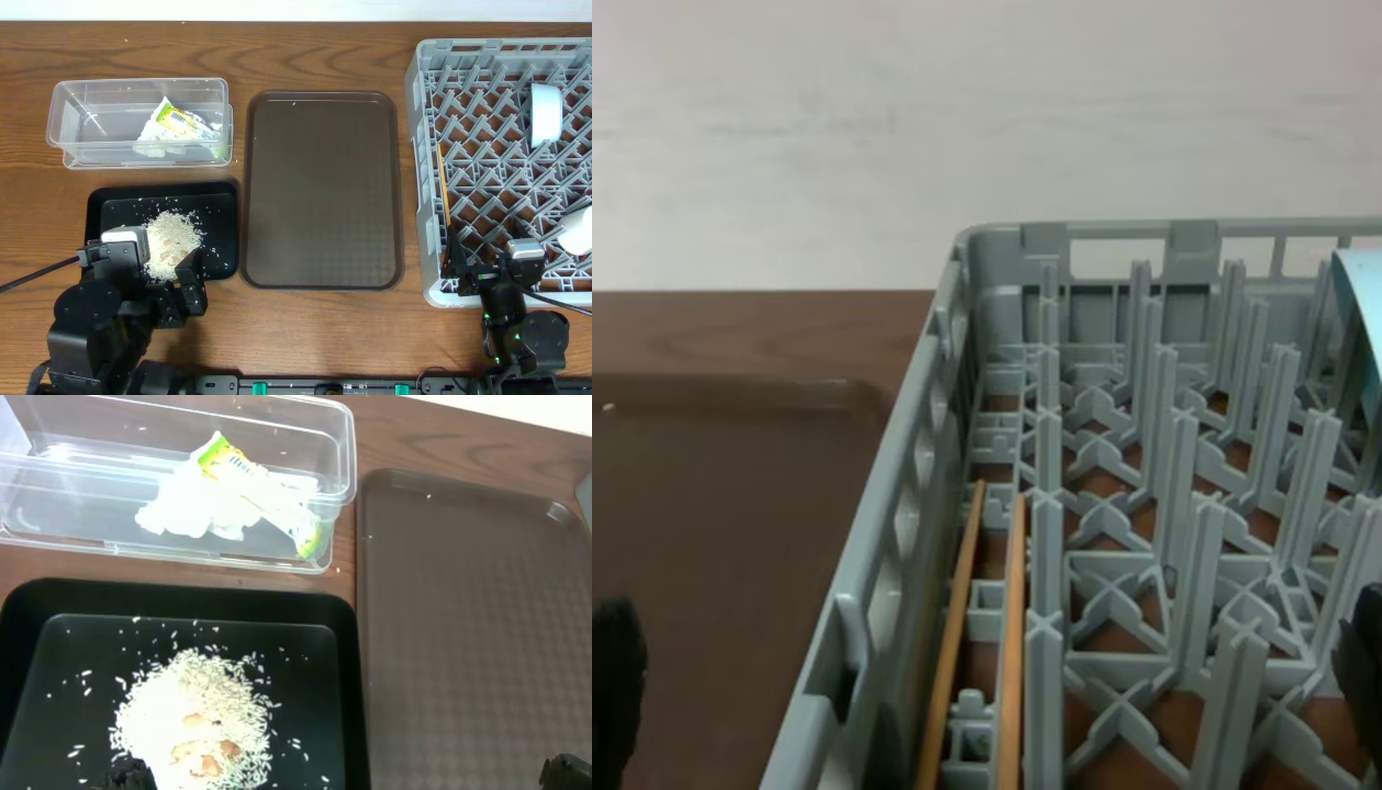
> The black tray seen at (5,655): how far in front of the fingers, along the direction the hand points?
19.6 cm.
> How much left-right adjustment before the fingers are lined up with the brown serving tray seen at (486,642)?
Right 14.3 cm.
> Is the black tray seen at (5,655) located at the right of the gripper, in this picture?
No.
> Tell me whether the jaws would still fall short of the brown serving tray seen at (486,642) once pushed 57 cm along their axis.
No.
